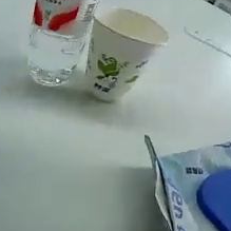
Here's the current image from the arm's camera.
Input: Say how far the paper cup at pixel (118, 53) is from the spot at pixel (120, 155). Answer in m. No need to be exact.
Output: Approximately 0.09 m.
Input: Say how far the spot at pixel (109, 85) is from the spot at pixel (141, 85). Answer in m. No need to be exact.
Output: Approximately 0.07 m.
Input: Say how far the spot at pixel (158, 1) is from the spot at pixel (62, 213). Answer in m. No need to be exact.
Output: Approximately 0.60 m.
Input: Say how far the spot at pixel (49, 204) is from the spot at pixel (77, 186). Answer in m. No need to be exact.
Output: Approximately 0.03 m.
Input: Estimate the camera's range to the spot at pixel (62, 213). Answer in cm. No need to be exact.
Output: 15 cm or so.
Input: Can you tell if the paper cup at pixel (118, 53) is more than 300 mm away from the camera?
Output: No
